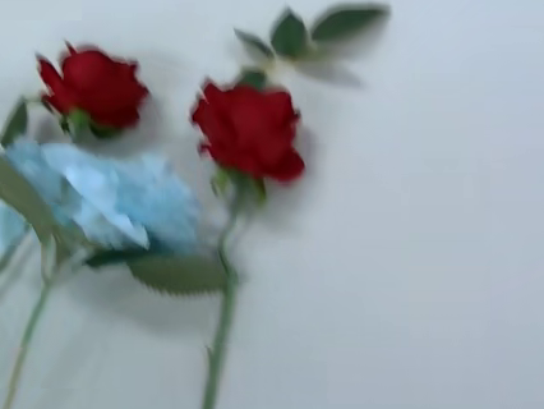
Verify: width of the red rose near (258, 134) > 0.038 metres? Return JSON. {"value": true}
